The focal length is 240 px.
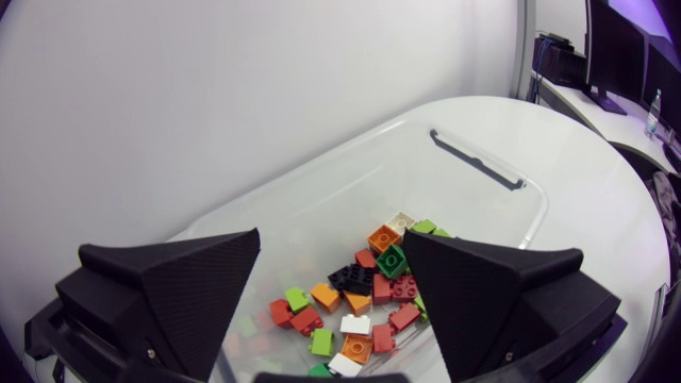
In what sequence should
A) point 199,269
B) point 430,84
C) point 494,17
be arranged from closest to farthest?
1. point 199,269
2. point 430,84
3. point 494,17

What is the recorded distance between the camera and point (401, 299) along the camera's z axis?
0.253 meters

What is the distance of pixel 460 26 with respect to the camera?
25.54 inches

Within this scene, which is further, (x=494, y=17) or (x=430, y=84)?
(x=494, y=17)

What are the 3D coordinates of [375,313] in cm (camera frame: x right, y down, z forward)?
(5.5, 17.4, 26.0)

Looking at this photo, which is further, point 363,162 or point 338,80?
point 338,80

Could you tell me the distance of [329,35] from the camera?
43.4cm

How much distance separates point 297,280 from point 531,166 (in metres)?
0.530

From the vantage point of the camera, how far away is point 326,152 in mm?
581

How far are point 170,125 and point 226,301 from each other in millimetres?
382

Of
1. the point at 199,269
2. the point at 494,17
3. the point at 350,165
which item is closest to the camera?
the point at 199,269

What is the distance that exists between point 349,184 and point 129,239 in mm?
475

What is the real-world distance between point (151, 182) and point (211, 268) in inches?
16.36

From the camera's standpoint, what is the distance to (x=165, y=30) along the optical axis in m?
0.261

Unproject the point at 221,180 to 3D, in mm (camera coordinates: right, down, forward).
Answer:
(-219, 14, 451)

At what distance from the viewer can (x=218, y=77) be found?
0.356 metres

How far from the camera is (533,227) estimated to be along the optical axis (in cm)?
12.8

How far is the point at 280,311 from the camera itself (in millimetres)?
251

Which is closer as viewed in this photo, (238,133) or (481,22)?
(238,133)

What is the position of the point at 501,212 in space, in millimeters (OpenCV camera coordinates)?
(179, 41, 205)

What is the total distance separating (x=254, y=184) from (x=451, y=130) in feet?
1.614

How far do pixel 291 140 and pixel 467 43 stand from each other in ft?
2.547

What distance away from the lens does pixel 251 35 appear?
352 millimetres
